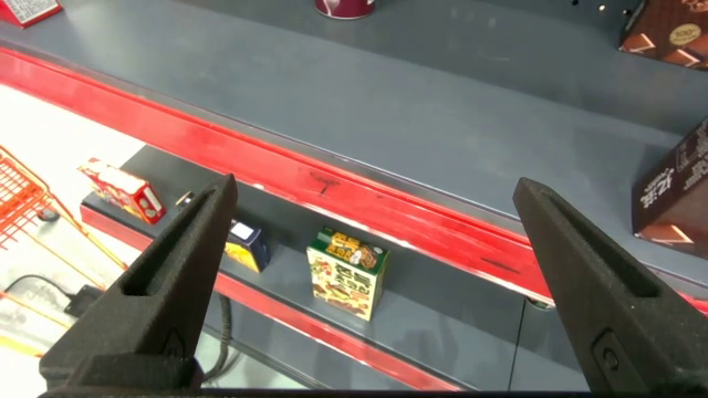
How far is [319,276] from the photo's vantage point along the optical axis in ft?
1.927

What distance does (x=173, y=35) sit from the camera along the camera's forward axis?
1.203 feet

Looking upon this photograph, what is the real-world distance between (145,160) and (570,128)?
77.4cm

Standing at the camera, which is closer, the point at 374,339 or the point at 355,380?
the point at 374,339

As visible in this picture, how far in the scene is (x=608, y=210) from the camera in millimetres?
262

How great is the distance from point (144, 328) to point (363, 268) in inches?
18.21

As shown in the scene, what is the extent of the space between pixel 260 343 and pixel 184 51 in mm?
708

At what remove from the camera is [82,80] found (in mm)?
326

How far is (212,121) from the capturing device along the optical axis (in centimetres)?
30.5

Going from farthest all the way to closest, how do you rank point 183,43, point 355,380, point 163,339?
point 355,380, point 183,43, point 163,339

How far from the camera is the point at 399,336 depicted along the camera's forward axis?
575 millimetres

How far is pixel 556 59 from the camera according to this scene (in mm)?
366

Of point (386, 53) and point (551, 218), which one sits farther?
point (386, 53)

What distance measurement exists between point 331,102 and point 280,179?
0.083 metres

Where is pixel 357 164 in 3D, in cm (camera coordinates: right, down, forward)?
(0.2, -2.6, 27.8)

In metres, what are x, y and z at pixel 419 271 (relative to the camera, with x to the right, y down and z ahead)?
(0.111, 0.128, 0.637)

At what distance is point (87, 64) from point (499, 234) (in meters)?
0.383

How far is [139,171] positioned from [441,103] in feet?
2.218

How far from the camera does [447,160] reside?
0.283 metres

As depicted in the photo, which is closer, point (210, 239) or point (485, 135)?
point (210, 239)

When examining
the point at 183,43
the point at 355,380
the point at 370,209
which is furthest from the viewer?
the point at 355,380

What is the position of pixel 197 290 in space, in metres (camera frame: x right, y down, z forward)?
(-0.039, 0.023, 0.090)

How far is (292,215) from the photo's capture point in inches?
28.00
